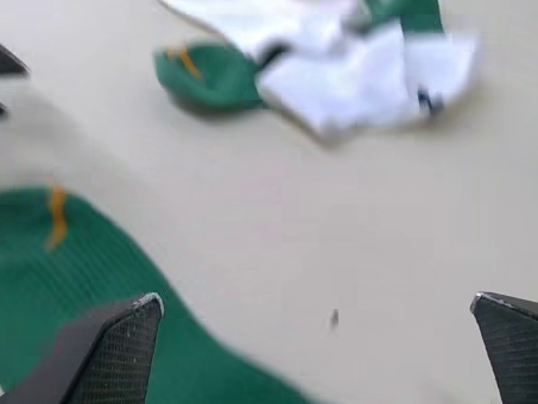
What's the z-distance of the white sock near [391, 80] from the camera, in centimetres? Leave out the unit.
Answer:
27.9
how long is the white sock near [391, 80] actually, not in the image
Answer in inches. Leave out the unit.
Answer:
4.9
